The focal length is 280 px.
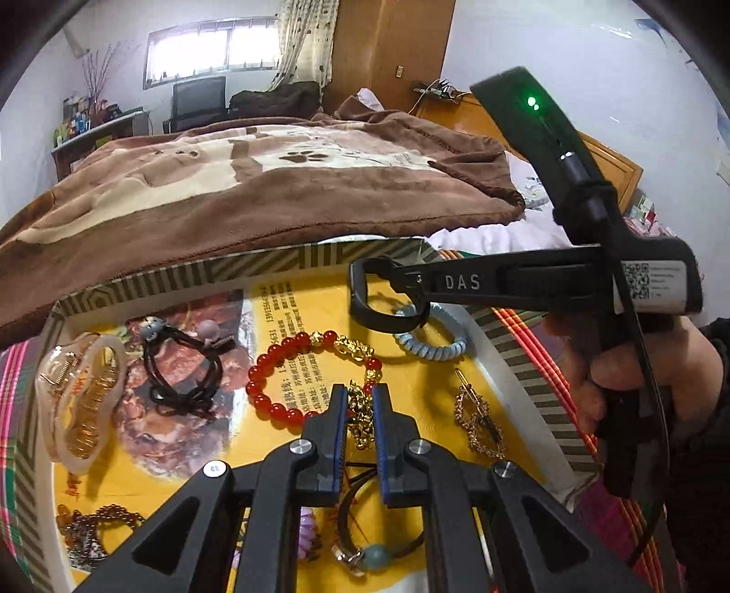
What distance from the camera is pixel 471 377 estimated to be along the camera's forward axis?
17.9 cm

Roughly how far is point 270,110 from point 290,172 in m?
1.518

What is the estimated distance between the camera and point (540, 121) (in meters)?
0.066

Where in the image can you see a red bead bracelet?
(292, 370)

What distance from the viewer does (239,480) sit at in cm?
6.1

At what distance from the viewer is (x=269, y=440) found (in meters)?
0.129

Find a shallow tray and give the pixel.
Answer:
[292,262]

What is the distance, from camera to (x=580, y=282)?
0.218 ft

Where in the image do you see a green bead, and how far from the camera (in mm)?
(374, 548), 92 mm

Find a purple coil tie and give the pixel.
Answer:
(307,532)

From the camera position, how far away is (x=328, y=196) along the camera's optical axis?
48.3cm

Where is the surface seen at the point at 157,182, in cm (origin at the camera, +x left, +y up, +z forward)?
(46.7, 31.3, 45.5)

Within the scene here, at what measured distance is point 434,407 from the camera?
159 millimetres

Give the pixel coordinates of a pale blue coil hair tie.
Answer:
(434, 338)

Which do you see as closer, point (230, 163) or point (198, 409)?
point (198, 409)

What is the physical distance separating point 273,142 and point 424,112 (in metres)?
1.298

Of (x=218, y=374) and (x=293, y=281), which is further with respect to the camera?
(x=293, y=281)

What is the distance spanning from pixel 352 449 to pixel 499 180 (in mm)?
928

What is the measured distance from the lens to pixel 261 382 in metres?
0.150

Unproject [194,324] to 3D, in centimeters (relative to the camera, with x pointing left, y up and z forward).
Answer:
(11.9, -0.3, 17.3)

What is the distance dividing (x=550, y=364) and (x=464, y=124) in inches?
66.42

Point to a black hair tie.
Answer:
[183, 365]

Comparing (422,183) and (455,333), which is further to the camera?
(422,183)
